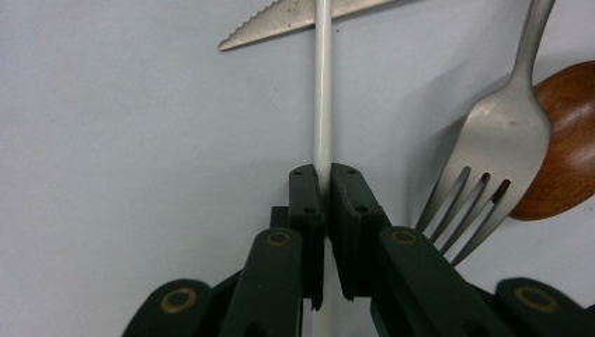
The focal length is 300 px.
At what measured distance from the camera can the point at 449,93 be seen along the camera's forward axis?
105mm

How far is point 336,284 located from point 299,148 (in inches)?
1.85

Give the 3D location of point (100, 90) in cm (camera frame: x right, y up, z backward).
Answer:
(-6.7, 2.6, -10.3)

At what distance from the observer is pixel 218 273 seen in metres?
0.109

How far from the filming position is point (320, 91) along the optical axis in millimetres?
103

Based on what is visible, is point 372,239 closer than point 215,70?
Yes

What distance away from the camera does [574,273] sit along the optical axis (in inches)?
4.39

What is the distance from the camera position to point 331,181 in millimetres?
95

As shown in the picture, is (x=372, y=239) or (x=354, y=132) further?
(x=354, y=132)

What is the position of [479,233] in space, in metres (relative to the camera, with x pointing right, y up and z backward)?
(0.057, -0.021, -0.094)

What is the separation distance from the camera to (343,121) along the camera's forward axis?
10.5 centimetres

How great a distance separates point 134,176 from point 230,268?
4.7cm

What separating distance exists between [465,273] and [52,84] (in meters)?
0.160

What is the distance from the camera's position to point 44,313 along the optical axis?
4.31 inches

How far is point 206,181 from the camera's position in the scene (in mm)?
106

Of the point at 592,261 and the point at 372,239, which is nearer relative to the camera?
the point at 372,239

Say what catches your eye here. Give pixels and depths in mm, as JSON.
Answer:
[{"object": "fork", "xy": [490, 148], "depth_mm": 88}, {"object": "wooden spoon", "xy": [562, 141], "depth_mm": 92}, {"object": "slim white chopstick", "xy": [323, 90], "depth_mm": 103}, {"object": "knife", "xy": [295, 20], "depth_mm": 101}]

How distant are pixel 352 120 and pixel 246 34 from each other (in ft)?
0.151
